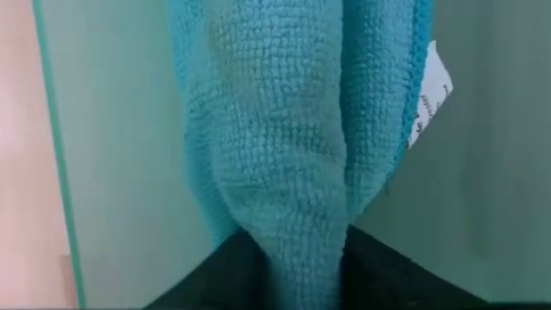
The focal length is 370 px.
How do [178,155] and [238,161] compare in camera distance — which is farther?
[178,155]

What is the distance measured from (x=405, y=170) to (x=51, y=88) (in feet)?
0.404

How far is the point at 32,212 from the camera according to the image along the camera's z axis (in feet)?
0.428

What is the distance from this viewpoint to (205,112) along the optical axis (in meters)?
0.086

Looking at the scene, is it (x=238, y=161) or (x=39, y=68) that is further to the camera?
(x=39, y=68)

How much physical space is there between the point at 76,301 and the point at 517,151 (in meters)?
0.156

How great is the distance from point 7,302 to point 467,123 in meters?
0.175

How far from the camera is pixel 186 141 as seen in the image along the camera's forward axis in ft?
0.308

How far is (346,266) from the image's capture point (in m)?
0.082

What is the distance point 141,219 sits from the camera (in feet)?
0.410

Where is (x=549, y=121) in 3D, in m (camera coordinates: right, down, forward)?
(0.078, -0.010, 0.110)

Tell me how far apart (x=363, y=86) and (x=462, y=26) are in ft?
0.144

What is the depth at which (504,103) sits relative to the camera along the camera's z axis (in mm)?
111

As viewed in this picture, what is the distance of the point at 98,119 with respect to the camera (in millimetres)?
125

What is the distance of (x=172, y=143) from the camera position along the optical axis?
0.401 ft

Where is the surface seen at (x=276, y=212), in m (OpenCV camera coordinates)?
(0.000, 0.012, 0.077)
